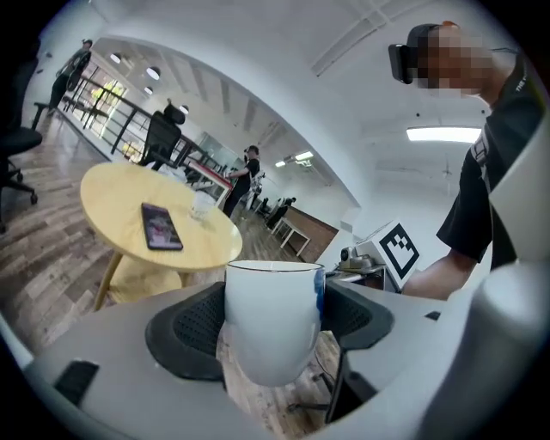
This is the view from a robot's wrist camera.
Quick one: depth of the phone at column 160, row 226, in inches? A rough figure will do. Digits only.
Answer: 9
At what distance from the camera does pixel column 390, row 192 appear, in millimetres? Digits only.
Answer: 2493
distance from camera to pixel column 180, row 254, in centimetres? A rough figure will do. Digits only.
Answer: 23
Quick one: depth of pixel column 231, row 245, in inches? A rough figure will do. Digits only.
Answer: 17
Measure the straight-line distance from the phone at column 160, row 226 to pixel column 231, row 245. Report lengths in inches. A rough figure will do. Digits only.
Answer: 9
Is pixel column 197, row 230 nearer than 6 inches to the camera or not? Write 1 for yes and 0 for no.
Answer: 0
